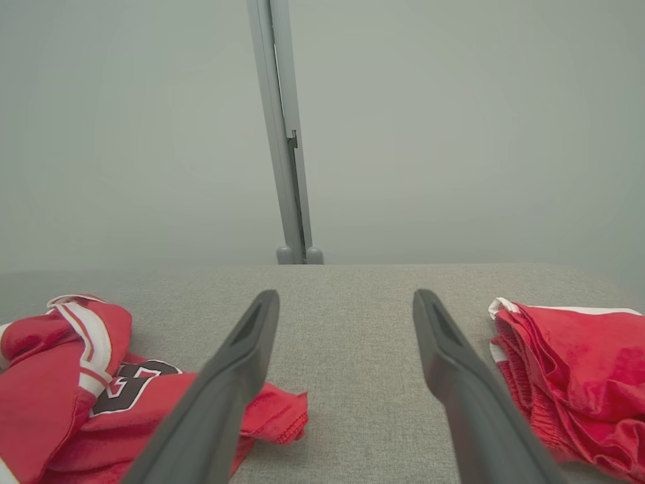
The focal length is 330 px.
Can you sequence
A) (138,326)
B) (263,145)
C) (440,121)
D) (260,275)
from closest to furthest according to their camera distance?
(138,326) < (260,275) < (440,121) < (263,145)

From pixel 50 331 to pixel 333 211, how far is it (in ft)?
1.833

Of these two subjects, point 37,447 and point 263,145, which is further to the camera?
point 263,145

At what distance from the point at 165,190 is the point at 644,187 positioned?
1.026m

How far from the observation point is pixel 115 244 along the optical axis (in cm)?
88.3

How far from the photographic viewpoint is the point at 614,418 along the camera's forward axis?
0.647 ft

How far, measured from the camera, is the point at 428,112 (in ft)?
2.098

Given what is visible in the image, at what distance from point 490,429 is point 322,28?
2.253ft

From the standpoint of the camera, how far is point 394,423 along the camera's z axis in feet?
0.766

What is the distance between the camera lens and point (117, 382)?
245mm

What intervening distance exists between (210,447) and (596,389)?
25.9cm

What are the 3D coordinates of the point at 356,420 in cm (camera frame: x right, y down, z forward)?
(2.5, 13.4, 23.8)

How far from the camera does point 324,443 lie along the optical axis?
22.5 cm

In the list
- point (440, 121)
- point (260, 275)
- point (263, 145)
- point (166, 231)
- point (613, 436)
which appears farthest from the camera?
point (166, 231)

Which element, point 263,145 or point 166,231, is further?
point 166,231

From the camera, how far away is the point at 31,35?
2.225 ft

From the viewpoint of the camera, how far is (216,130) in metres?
0.723

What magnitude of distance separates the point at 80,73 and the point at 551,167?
3.151ft

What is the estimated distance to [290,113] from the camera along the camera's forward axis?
27.02 inches

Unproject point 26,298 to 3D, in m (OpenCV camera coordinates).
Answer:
(-0.404, 0.077, 0.456)

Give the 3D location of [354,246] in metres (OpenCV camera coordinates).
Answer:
(0.076, 0.011, 0.792)

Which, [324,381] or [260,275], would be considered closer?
[324,381]

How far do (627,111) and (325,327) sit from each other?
2.256 feet
